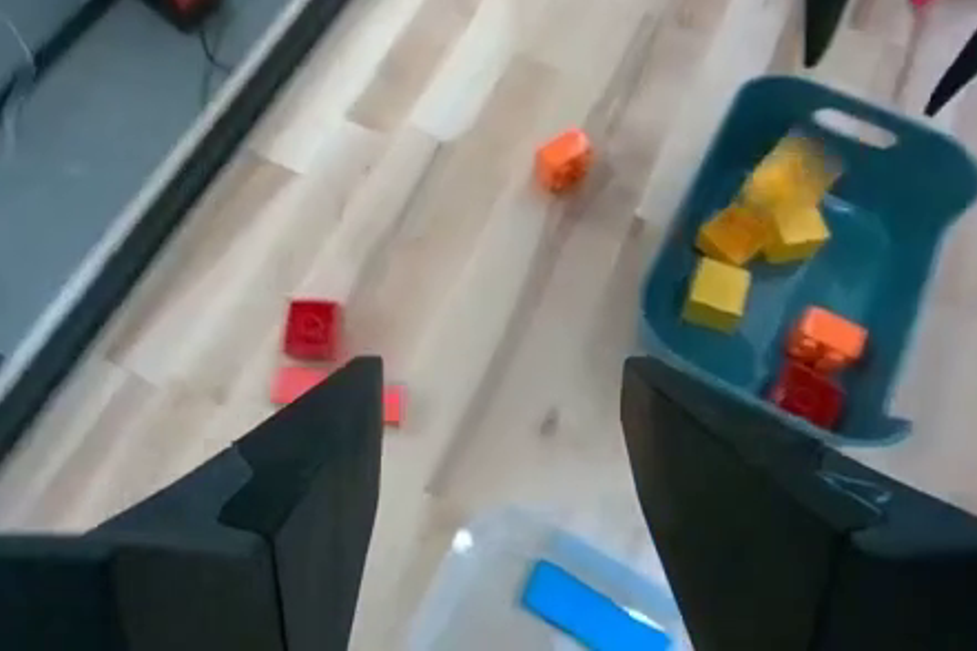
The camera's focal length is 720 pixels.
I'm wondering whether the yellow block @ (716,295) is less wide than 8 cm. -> Yes.
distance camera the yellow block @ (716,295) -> 42.0 cm.
